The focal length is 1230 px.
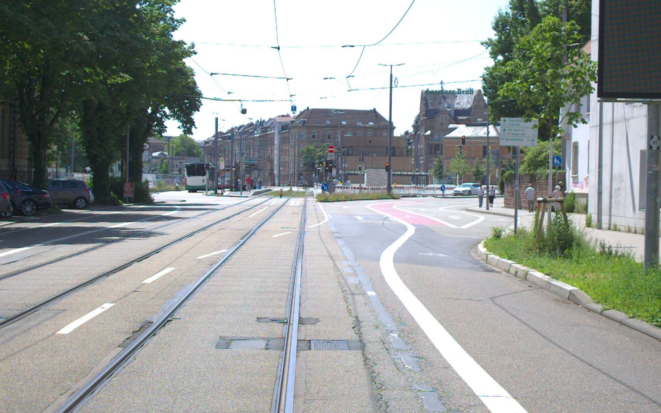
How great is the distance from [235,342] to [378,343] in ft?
4.60

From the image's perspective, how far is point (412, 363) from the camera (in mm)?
10744

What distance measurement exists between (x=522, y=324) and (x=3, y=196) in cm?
3295

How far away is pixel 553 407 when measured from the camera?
29.4 ft

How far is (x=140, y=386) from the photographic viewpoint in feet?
30.5

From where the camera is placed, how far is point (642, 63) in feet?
58.7

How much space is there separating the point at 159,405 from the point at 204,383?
91 cm

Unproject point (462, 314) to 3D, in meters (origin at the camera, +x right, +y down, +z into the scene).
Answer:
(1.61, 1.31, 15.08)

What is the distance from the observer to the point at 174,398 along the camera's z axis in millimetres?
8823

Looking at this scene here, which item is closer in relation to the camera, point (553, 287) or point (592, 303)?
point (592, 303)

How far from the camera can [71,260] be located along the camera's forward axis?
890 inches

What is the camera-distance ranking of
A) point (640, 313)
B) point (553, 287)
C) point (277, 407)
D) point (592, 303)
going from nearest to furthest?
point (277, 407) < point (640, 313) < point (592, 303) < point (553, 287)

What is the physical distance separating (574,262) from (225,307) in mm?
9356

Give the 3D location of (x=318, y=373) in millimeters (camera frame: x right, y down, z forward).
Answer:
(-96, 1351, 10091)

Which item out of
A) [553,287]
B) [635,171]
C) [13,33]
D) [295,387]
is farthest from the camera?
[635,171]

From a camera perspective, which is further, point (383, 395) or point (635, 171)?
point (635, 171)

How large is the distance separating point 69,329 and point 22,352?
1.64 m

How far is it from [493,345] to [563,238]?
1283 cm

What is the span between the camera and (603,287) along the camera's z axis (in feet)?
56.5

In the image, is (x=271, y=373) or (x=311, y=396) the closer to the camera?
(x=311, y=396)

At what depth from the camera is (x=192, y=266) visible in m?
21.4

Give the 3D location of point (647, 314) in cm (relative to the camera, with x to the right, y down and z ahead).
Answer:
(379, 128, 1481)

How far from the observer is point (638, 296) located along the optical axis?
1564 cm
